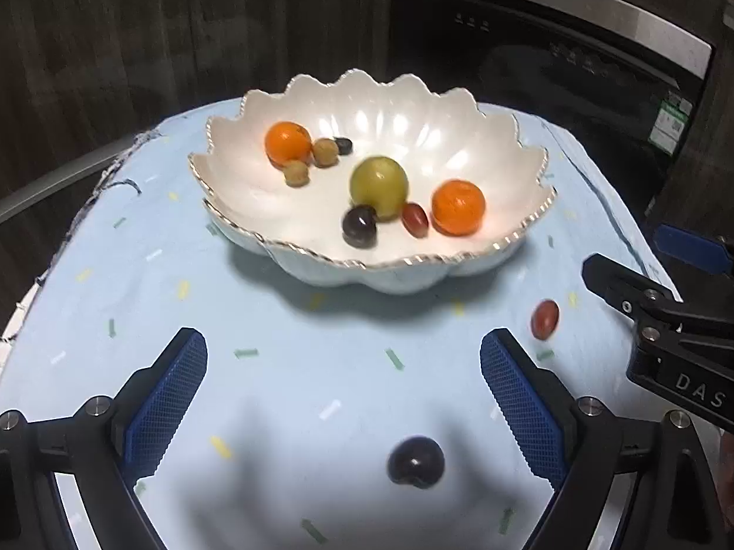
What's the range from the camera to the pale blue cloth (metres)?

Somewhere near 0.172 m.

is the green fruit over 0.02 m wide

yes

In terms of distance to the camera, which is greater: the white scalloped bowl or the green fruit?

The white scalloped bowl is further away.

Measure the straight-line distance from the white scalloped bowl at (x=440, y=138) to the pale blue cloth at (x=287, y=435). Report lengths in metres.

It comes to 0.304 m.

